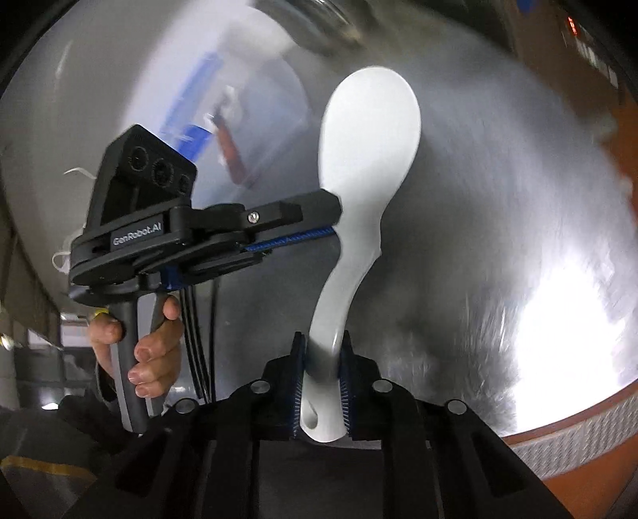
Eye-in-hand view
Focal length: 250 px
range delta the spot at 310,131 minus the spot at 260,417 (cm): 12.6
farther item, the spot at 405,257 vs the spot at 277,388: spot at 405,257
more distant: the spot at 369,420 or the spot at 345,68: spot at 345,68
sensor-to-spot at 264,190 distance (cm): 22.9
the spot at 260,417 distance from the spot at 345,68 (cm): 26.4
